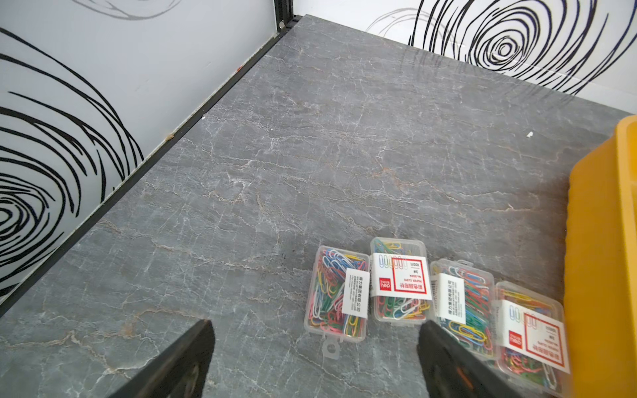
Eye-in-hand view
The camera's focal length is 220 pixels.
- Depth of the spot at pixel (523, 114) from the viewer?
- Approximately 34.3cm.
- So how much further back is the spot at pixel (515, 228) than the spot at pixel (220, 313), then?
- Approximately 5.1cm.
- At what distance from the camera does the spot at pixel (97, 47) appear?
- Approximately 24.6cm.
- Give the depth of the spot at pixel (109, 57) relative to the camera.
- Approximately 25.9cm.
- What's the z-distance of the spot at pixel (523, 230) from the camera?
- Approximately 25.3cm.
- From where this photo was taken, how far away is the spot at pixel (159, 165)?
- Approximately 27.5cm.
